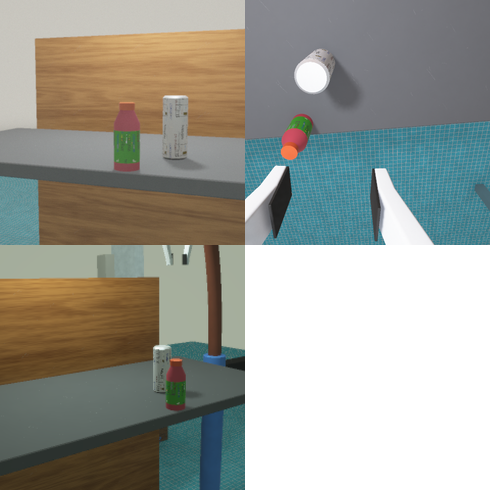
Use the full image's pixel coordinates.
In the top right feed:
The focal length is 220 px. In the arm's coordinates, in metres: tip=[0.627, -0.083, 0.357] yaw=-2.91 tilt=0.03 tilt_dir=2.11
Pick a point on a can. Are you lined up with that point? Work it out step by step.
Can: at (315, 72)
Going straight down, the gripper lands at: (344, 65)
Offset right in the picture ≈ -0.042 m
Offset up in the picture ≈ 0.014 m, after correcting for the viewing angle (in raw pixels, the point is below the landing spot)
Picture right, in the arm's axes = (cos(yaw), sin(yaw)) = (cos(-2.91), sin(-2.91)) = (-0.973, -0.230)
Picture up, in the arm's axes = (-sin(yaw), cos(yaw)) = (0.230, -0.973)
Move = offset right × picture right + offset up × picture up = -0.042 × (-0.973, -0.230) + 0.014 × (0.230, -0.973) = (0.044, -0.004) m
Goal = tip + move = (0.627, -0.083) + (0.044, -0.004) = (0.671, -0.087) m
Distance to move = √(0.044² + (-0.004)²) = 0.044 m
Lined up (within 0.02 m)? 0.044 ≥ 0.02, so no
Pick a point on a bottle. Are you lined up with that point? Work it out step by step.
Bottle: at (296, 136)
Going straight down, the gripper lands at: (344, 65)
Offset right in the picture ≈ -0.088 m
Offset up in the picture ≈ -0.115 m
Picture right, in the arm's axes = (cos(yaw), sin(yaw)) = (cos(-2.91), sin(-2.91)) = (-0.973, -0.230)
Picture up, in the arm's axes = (-sin(yaw), cos(yaw)) = (0.230, -0.973)
Move = offset right × picture right + offset up × picture up = -0.088 × (-0.973, -0.230) + (-0.115) × (0.230, -0.973) = (0.059, 0.132) m
Goal = tip + move = (0.627, -0.083) + (0.059, 0.132) = (0.686, 0.049) m
Distance to move = √(0.059² + 0.132²) = 0.145 m
Lined up (within 0.02 m)? 0.145 ≥ 0.02, so no
